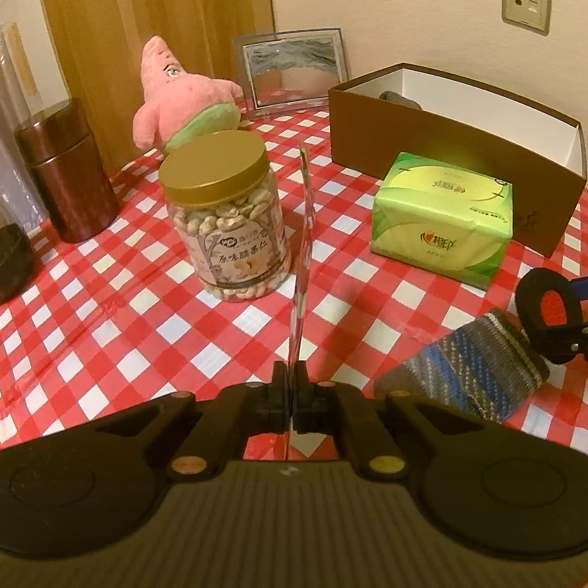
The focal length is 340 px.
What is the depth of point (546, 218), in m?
0.293
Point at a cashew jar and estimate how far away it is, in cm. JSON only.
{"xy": [218, 180], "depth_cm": 23.3}
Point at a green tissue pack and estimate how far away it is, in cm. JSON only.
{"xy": [444, 219], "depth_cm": 26.8}
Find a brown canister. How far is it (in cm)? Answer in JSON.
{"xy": [57, 144], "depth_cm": 33.1}
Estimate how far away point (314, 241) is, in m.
0.373
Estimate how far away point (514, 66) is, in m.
0.381
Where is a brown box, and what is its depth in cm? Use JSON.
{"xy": [519, 158], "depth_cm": 27.6}
